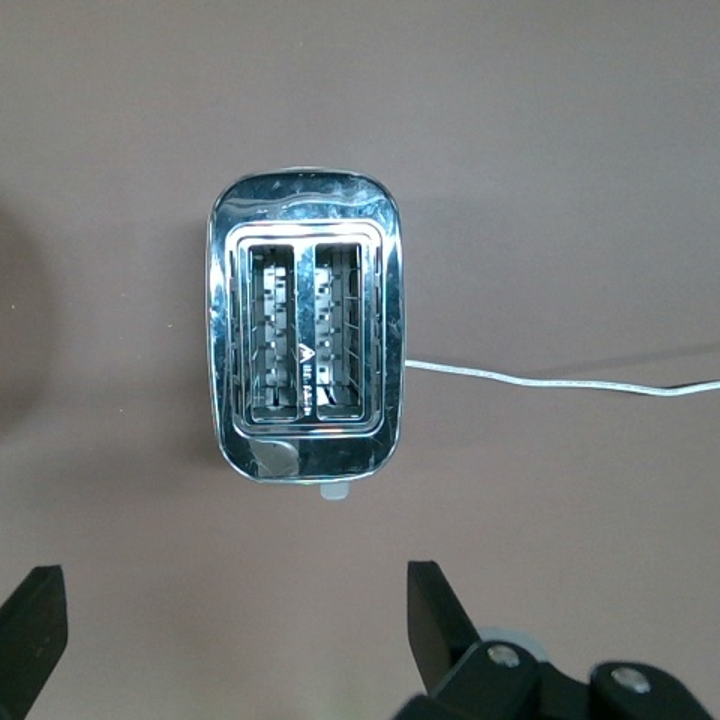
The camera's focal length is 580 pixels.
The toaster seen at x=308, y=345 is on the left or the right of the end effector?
right
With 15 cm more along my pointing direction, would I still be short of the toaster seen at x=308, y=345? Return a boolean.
true
